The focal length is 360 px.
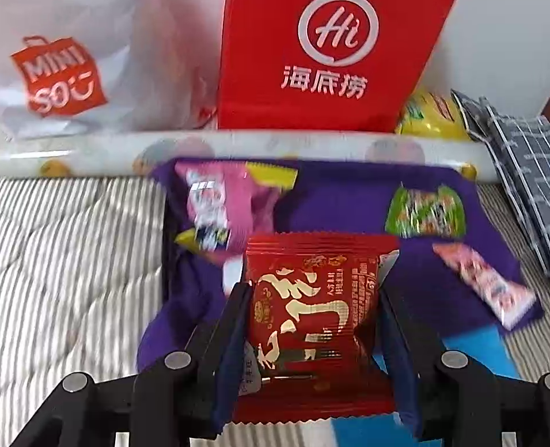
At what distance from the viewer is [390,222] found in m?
0.35

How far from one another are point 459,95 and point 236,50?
379 millimetres

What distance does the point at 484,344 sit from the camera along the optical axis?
217 mm

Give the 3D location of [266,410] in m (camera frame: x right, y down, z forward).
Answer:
(-0.004, 0.056, 0.095)

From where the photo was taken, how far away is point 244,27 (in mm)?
306

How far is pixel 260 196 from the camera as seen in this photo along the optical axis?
0.904 feet

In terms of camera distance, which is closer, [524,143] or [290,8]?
[290,8]

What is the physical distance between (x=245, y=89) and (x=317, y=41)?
0.307 feet

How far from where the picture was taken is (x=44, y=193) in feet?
1.03

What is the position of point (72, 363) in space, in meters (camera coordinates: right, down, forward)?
(-0.156, 0.107, 0.223)

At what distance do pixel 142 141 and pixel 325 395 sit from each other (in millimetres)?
300

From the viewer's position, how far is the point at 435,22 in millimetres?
302

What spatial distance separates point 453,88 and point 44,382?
0.67m

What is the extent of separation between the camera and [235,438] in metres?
0.21

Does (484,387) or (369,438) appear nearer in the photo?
(484,387)

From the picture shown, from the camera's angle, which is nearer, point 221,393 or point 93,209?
point 221,393

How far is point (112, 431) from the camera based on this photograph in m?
0.07

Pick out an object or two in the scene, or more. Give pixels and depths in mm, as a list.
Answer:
- purple towel (356, 200): 367 mm
- bed (45, 264): 269 mm
- paper bag (338, 33): 317 mm
- red snack packet (318, 315): 101 mm
- plastic bag (56, 22): 218 mm
